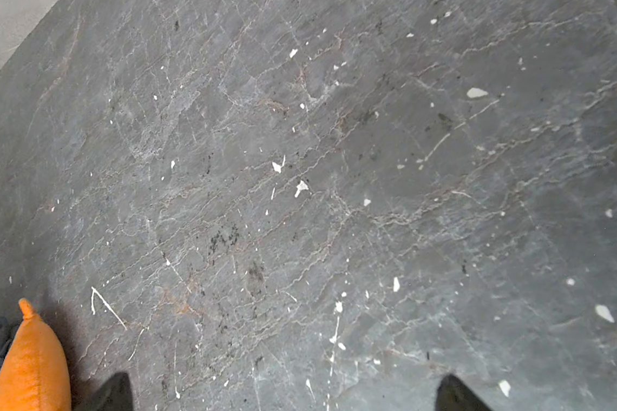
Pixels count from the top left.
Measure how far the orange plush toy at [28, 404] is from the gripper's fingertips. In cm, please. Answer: 32.7
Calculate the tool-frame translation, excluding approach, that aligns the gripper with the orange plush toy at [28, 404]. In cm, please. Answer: 21.3 to the left; 20.7 down
